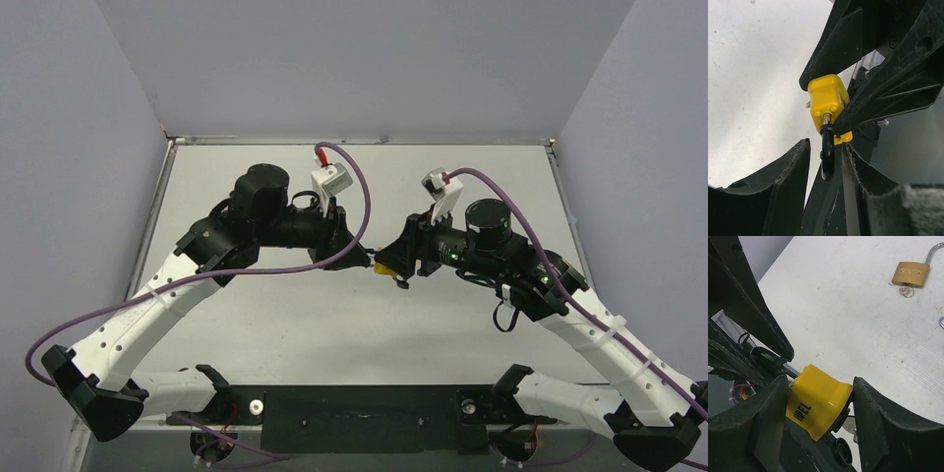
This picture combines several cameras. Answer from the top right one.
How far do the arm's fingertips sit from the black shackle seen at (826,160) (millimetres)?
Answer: It measures 18 mm.
